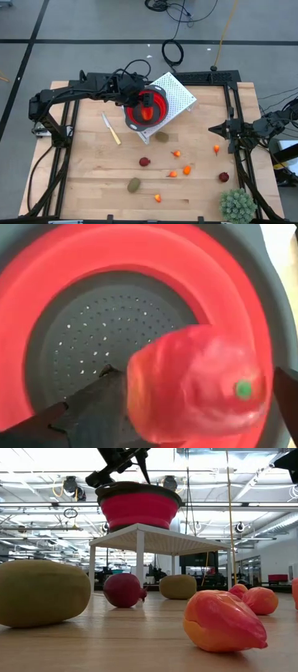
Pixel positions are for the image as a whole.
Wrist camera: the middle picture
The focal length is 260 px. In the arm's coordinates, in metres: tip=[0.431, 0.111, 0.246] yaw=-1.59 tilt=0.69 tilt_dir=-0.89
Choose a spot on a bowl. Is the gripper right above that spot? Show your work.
Bowl: pixel (12, 311)
Where the gripper would land: (199, 375)
Gap right in the image ≈ -0.068 m
Gap up in the image ≈ 0.029 m
Image right, in the arm's axes = (cos(yaw), sin(yaw)) = (cos(-1.59), sin(-1.59)) = (-0.019, -1.000)
Image up, in the arm's axes = (-sin(yaw), cos(yaw)) = (1.000, -0.019)
Move = gap right · image right + gap up · image up = -0.068 · (-0.019, -1.000) + 0.029 · (1.000, -0.019) = (0.030, 0.067) m
New position = tip + move = (0.431, 0.111) + (0.030, 0.067) = (0.461, 0.178) m
Length of the move = √(0.030² + 0.067²) = 0.073 m
Lined up (within 0.02 m)? 0.073 ≥ 0.02, so no
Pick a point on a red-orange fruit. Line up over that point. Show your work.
Red-orange fruit: pixel (194, 384)
Where the gripper would land: (199, 375)
Gap right in the image ≈ -0.003 m
Gap up in the image ≈ -0.003 m
Image right, in the arm's axes = (cos(yaw), sin(yaw)) = (cos(-1.59), sin(-1.59)) = (-0.019, -1.000)
Image up, in the arm's axes = (-sin(yaw), cos(yaw)) = (1.000, -0.019)
Move = gap right · image right + gap up · image up = -0.003 · (-0.019, -1.000) + (-0.003) · (1.000, -0.019) = (-0.003, 0.003) m
New position = tip + move = (0.431, 0.111) + (-0.003, 0.003) = (0.428, 0.114) m
Length of the move = √((-0.003)² + 0.003²) = 0.004 m
Lined up to begin with (within 0.02 m)? 0.004 < 0.02, so yes
